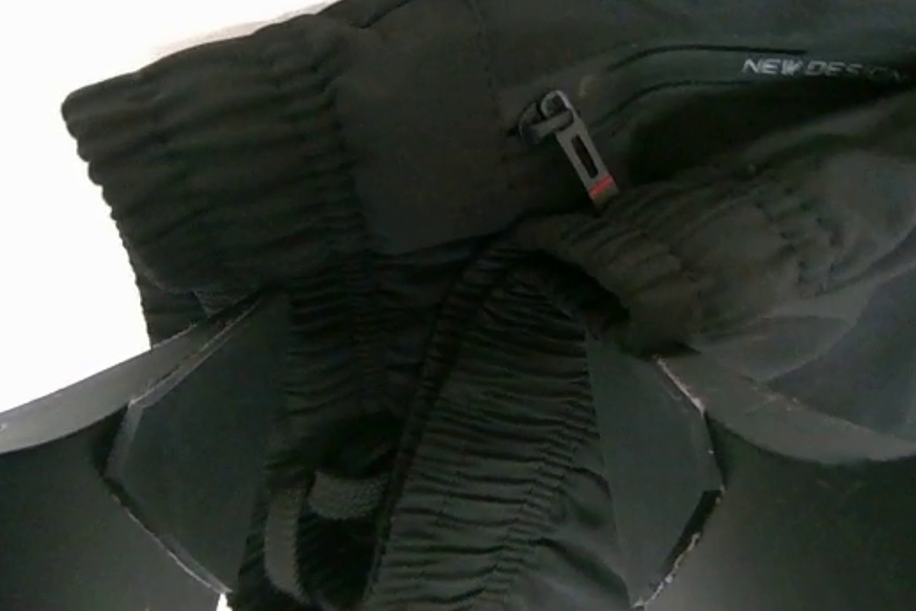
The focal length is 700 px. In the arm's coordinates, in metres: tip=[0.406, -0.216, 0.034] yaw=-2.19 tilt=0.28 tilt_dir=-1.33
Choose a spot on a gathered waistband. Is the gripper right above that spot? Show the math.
Gathered waistband: at (446, 327)
Going straight down, the gripper lands at: (435, 305)
Error right in the image ≈ 0.001 m
Error up in the image ≈ -0.002 m
Image right, in the arm's axes = (cos(yaw), sin(yaw)) = (cos(-2.19), sin(-2.19)) = (-0.580, -0.814)
Image up, in the arm's axes = (-sin(yaw), cos(yaw)) = (0.814, -0.580)
Move = error right × image right + error up × image up = 0.001 × (-0.580, -0.814) + (-0.002) × (0.814, -0.580) = (-0.002, 0.000) m
Target = tip + move = (0.406, -0.216) + (-0.002, 0.000) = (0.404, -0.216) m
Length of the move = √((-0.002)² + 0.000²) = 0.002 m
Lined up (within 0.02 m)? 0.002 < 0.02, so yes
